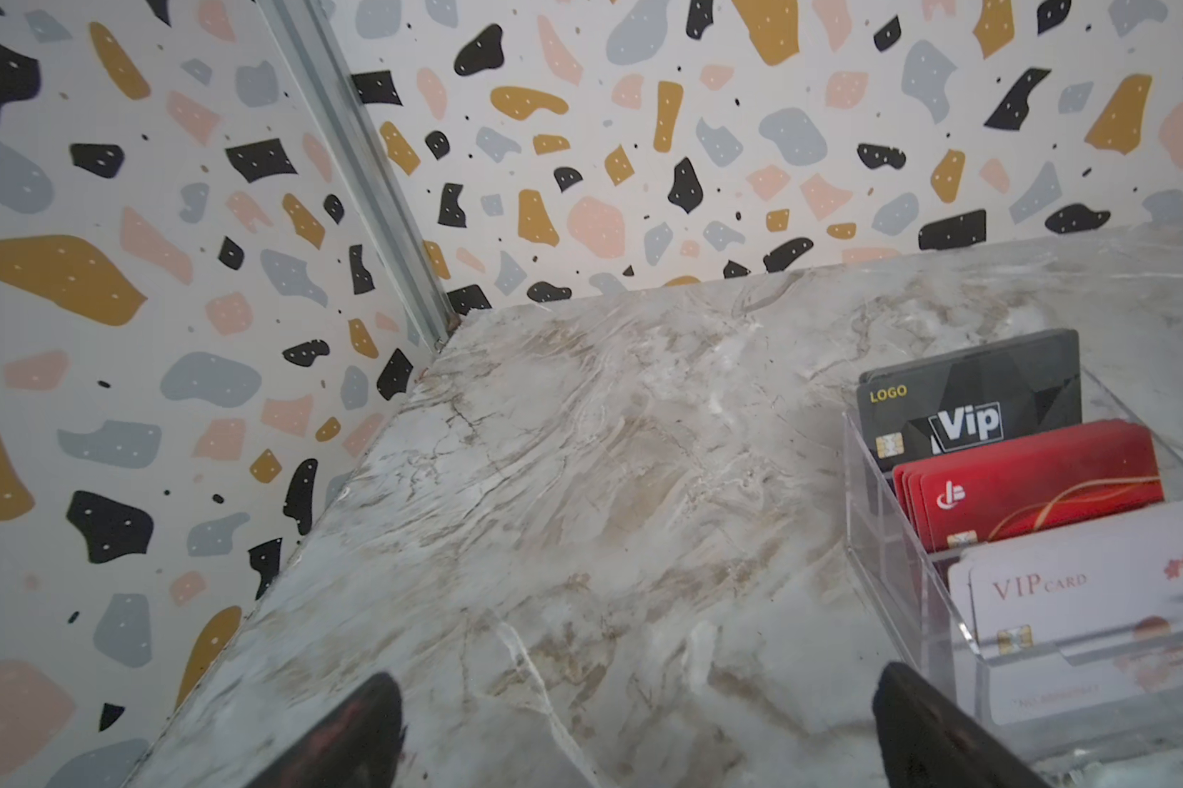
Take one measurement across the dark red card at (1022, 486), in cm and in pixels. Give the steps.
Real size ≈ 8.9 cm
Edge pixels: (913, 511), (1155, 456)
Size in pixels = √((1155 − 913)² + (511 − 456)²) = 248 px
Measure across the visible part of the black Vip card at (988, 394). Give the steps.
Real size ≈ 9.3 cm
Edge pixels: (861, 425), (1078, 374)
Size in pixels = √((1078 − 861)² + (425 − 374)²) = 223 px
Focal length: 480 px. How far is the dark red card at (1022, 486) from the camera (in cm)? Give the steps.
Distance = focal length × real size / size in pixels = 480 × 8.9 / 248 = 17.2 cm
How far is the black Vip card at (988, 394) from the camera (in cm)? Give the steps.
Distance = focal length × real size / size in pixels = 480 × 9.3 / 223 = 20.0 cm
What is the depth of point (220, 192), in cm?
33.7
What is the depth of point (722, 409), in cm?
32.4
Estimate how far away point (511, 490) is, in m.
0.306
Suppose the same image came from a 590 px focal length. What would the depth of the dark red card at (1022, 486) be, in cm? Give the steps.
Distance = focal length × real size / size in pixels = 590 × 8.9 / 248 = 21.2 cm
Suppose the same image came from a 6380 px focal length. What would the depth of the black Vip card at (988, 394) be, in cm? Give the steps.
Distance = focal length × real size / size in pixels = 6380 × 9.3 / 223 = 266.1 cm
